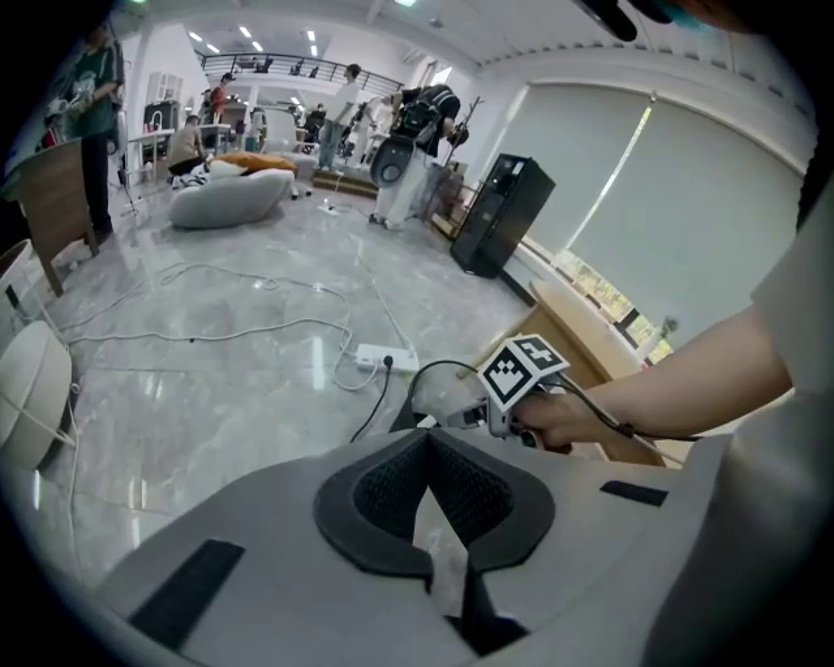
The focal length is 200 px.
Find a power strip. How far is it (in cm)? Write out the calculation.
Pixel: (369, 354)
Opposite edges: (356, 356), (417, 360)
Apparent size = √((417 - 356)² + (360 - 356)²) = 61 px
Physical size ≈ 21.8 cm
Distance = focal length × physical size / apparent size = 200 × 21.8 / 61 = 71.5 cm
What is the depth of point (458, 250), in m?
1.77
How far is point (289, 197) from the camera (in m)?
1.56
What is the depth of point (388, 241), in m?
1.53
